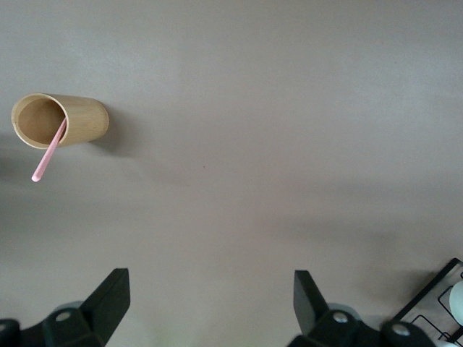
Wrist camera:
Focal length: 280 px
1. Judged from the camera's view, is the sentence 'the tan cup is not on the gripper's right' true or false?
true
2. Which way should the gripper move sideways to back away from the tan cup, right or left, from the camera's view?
right
